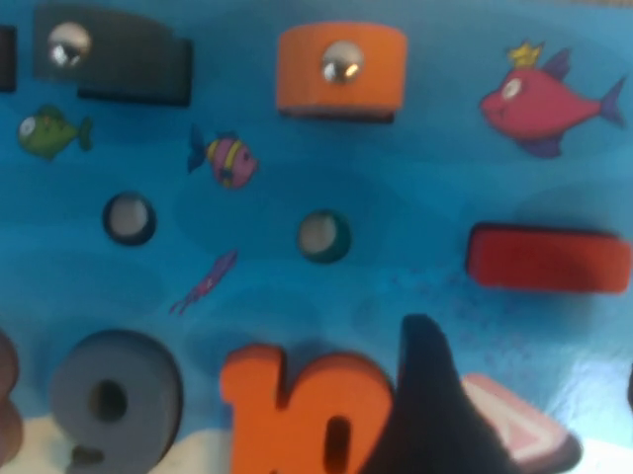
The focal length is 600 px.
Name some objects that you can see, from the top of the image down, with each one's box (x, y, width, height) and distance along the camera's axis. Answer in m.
- blue puzzle board: [0, 0, 633, 474]; 0.139 m
- dark gray block: [34, 4, 159, 103]; 0.107 m
- orange block: [277, 22, 130, 99]; 0.099 m
- red block: [467, 224, 165, 69]; 0.131 m
- dark gray block: [49, 331, 133, 143]; 0.143 m
- orange wooden number: [221, 346, 172, 128]; 0.137 m

